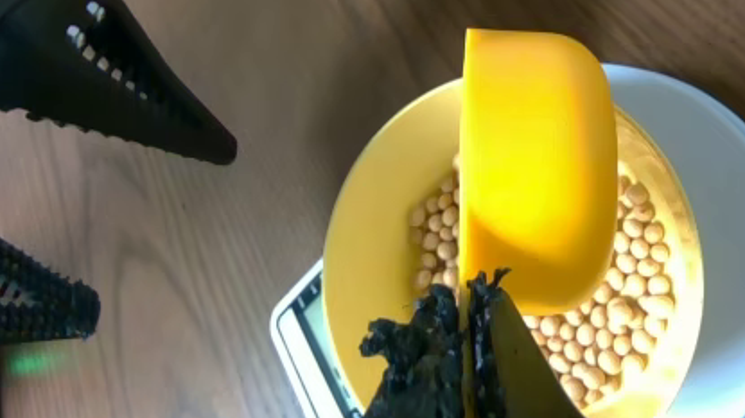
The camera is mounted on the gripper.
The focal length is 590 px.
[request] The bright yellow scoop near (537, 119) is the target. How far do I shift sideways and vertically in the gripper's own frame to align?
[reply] right: 0.7 inches, then up: 1.0 inches
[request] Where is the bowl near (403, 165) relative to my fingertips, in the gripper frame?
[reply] left: 0.6 inches, then down: 1.0 inches, then forward: 4.3 inches
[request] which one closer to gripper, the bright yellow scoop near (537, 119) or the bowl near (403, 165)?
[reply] the bright yellow scoop
